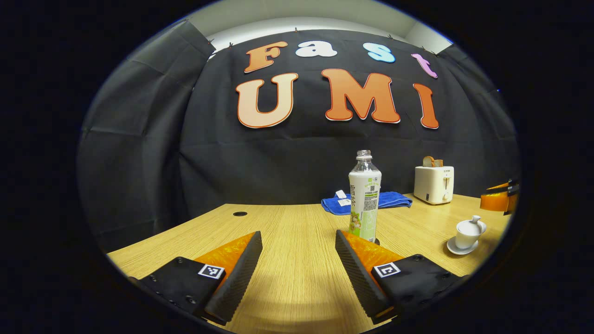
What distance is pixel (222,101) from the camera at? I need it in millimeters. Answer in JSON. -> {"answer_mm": 649}
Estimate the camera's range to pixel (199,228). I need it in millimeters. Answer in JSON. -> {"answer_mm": 348}
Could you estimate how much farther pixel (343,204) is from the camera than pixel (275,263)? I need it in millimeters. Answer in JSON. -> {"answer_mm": 371}
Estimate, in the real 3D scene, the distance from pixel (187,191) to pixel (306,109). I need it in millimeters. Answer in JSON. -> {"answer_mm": 763}
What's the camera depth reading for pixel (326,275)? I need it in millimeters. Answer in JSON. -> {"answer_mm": 180}
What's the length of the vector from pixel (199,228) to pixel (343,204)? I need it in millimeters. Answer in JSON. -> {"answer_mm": 554}
